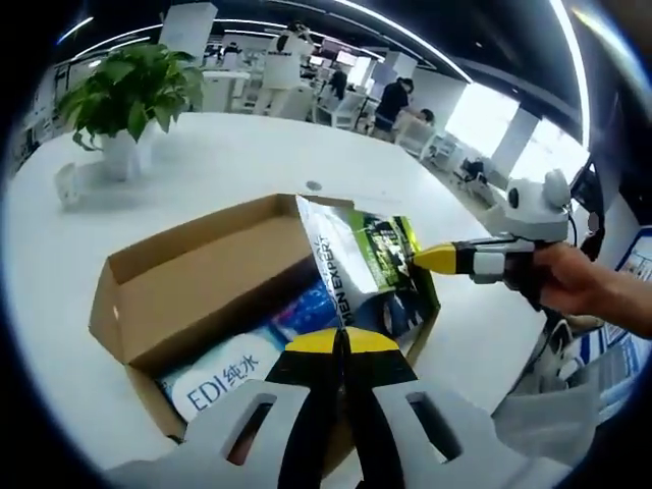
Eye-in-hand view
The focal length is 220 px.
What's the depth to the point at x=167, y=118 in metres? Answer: 0.294
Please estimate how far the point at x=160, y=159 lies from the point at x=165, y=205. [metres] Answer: 0.210
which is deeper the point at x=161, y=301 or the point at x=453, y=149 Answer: point at x=453, y=149
